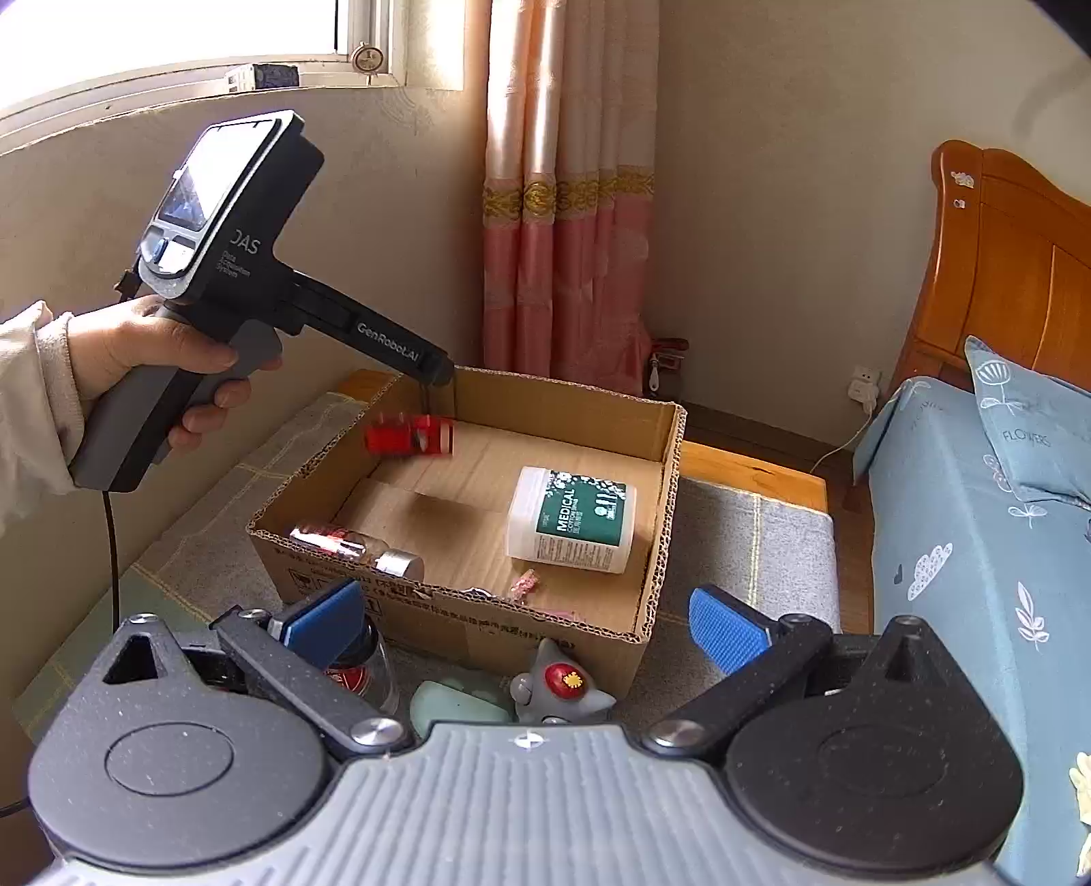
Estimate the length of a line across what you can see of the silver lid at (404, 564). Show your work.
True size: about 3.0 cm
Endpoints: (378, 558), (423, 569)
Size in the image = sqrt((423 - 378)^2 + (569 - 558)^2) = 46 px
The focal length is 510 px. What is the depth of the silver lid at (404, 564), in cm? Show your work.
Depth = focal length * true size / size in the image = 510 * 3.0 / 46 = 33.3 cm
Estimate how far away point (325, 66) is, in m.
0.52
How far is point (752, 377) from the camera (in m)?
1.36
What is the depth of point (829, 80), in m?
0.80
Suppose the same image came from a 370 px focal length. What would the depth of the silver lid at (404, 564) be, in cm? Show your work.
Depth = focal length * true size / size in the image = 370 * 3.0 / 46 = 24.1 cm
